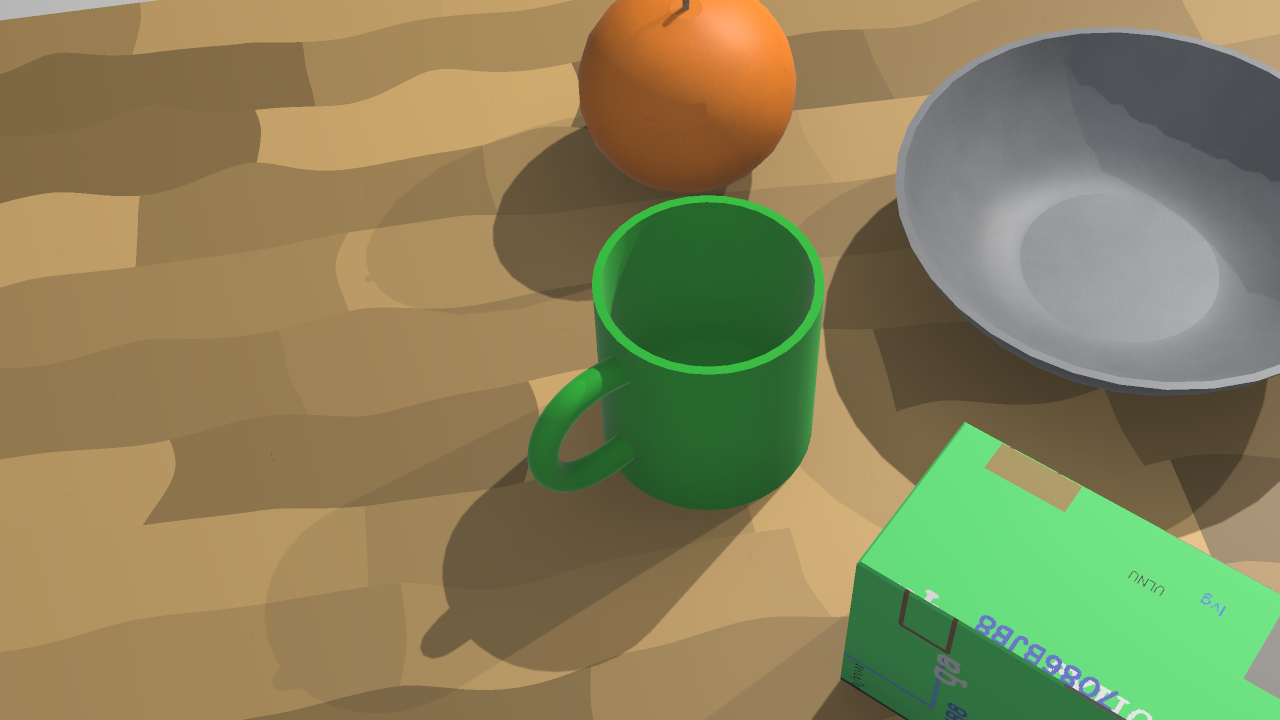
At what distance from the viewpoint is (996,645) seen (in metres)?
0.466

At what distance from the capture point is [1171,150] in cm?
65.6

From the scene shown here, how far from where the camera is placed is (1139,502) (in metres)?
0.576

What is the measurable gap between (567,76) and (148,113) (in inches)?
6.71

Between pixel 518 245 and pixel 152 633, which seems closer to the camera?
pixel 152 633

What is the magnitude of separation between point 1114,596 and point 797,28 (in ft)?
1.069

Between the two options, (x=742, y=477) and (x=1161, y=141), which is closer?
(x=742, y=477)

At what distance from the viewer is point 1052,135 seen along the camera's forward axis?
0.659 meters

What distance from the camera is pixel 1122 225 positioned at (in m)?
0.644

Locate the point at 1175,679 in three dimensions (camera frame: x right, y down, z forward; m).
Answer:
(0.142, 0.085, 0.458)

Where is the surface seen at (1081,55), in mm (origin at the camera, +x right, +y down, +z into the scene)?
(167, -115, 655)

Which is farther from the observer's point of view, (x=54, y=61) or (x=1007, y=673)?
(x=54, y=61)

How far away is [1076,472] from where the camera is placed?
584mm

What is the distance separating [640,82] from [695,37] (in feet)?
0.082

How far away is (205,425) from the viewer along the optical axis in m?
0.606

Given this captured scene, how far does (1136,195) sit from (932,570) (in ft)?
0.776

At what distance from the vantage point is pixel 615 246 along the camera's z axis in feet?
1.808

